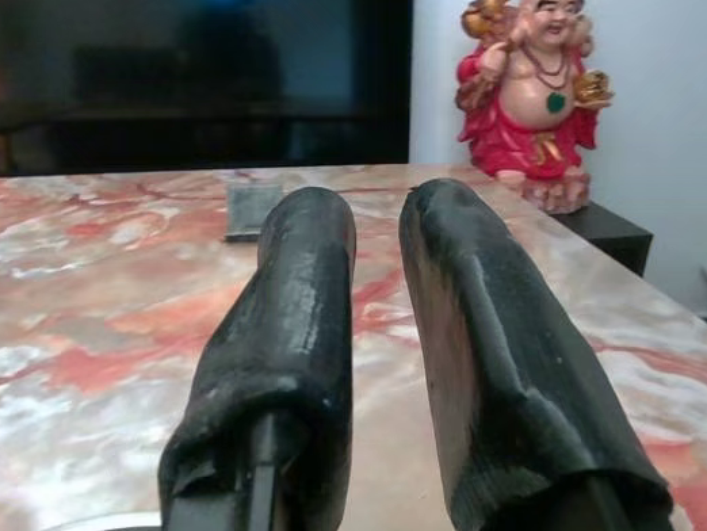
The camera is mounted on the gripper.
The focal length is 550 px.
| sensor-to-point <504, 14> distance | 105.2cm |
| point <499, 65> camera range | 102.7cm |
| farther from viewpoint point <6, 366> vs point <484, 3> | point <484, 3> |
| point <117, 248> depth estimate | 54.2cm |
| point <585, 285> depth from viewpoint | 47.6cm |
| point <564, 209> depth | 111.4cm |
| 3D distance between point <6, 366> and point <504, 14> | 102.5cm |
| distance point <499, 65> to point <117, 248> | 78.7cm |
